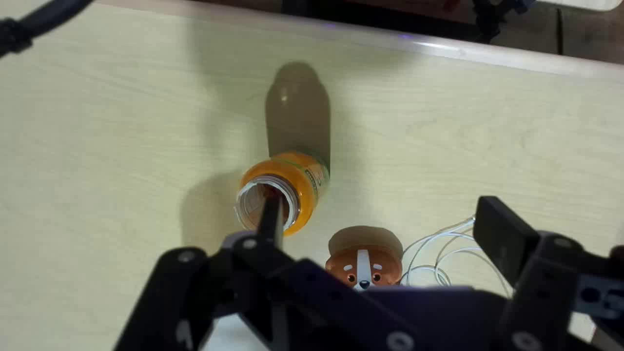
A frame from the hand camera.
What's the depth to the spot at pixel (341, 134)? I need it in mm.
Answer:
516mm
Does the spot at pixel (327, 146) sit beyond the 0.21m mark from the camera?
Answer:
yes
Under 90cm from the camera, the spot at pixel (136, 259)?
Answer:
yes
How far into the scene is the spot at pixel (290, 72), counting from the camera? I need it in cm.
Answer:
51cm
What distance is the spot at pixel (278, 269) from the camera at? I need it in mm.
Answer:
97mm
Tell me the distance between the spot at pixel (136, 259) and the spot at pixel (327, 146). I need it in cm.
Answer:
39cm
